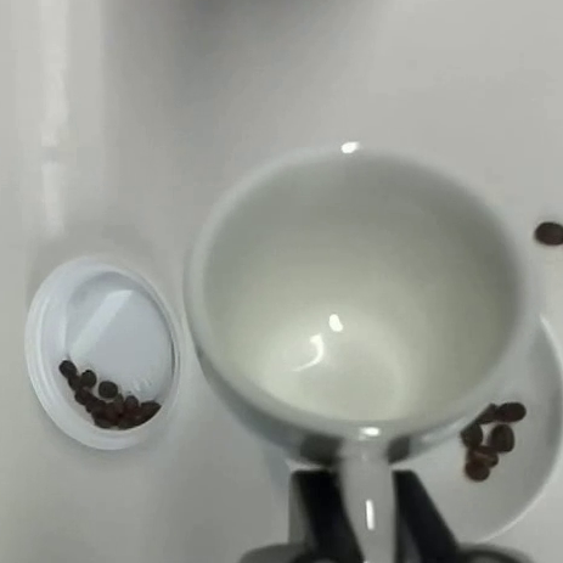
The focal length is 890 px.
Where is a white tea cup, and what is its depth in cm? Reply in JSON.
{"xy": [356, 275], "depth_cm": 18.5}
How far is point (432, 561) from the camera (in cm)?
13.5
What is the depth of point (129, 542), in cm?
45.9
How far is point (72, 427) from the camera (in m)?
0.452
